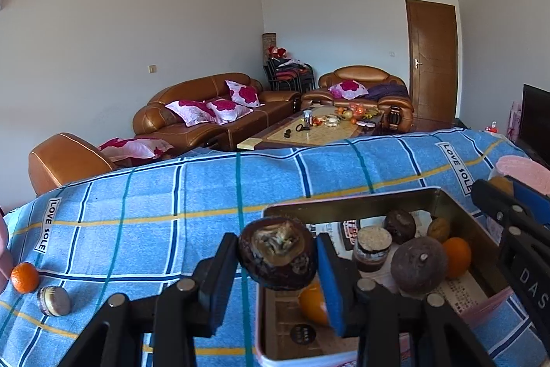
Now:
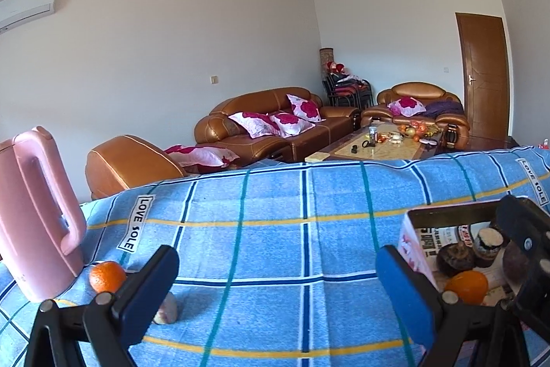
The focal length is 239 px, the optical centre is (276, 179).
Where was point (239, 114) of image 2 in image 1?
[175, 103]
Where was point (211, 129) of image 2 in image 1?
[148, 119]
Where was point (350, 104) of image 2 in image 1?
[291, 88]
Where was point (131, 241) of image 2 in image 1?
[44, 242]
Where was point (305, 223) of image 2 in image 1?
[175, 219]
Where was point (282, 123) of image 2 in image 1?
[218, 110]
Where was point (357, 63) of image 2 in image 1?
[301, 47]
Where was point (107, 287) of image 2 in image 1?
[23, 286]
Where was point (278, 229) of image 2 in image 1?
[151, 226]
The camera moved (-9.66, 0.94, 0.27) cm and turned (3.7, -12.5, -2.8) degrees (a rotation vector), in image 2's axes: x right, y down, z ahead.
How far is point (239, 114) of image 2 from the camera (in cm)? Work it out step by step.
Match in image 1: (175, 103)
Lens distortion: too large to triangulate
Estimated depth ≈ 232.7 cm
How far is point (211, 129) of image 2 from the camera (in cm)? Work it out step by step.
Match in image 1: (148, 119)
Lens distortion: too large to triangulate
Estimated depth ≈ 230.2 cm
